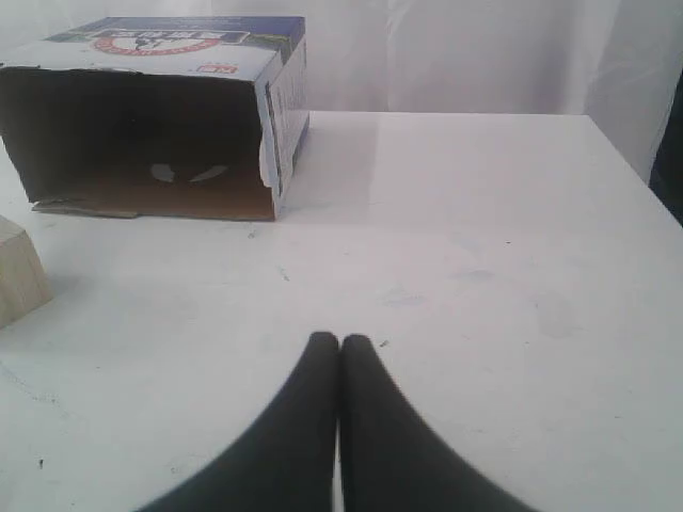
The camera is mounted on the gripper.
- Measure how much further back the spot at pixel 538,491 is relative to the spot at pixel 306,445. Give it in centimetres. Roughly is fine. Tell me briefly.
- 19cm more distance.
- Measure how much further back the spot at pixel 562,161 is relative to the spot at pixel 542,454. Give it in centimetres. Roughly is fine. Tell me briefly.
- 30cm more distance.
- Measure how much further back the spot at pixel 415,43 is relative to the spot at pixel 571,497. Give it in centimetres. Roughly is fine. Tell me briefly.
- 48cm more distance.
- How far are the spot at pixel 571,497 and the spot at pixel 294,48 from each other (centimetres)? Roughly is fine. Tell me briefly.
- Best guess: 46cm.
